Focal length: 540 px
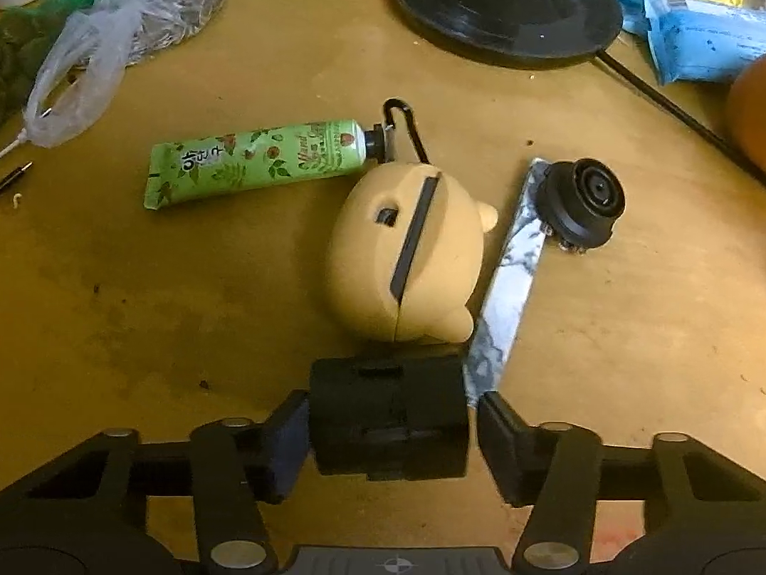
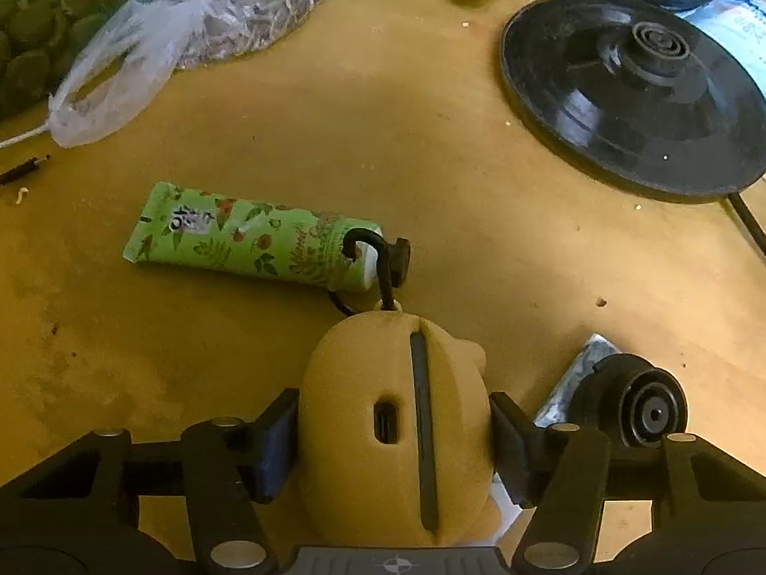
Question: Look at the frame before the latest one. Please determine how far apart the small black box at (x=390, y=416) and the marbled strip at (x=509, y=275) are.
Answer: The marbled strip at (x=509, y=275) lies at a distance from the small black box at (x=390, y=416) of about 9 centimeters.

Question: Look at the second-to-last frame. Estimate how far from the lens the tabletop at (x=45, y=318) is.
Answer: The estimated depth of the tabletop at (x=45, y=318) from the camera is 20 centimeters.

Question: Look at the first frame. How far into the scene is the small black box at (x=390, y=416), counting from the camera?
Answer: The distance between the lens and the small black box at (x=390, y=416) is 14 centimeters.

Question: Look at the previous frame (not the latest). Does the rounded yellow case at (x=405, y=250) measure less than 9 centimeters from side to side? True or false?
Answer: True.

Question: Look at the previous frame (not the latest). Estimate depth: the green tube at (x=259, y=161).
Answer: The green tube at (x=259, y=161) has a depth from the camera of 22 centimeters.

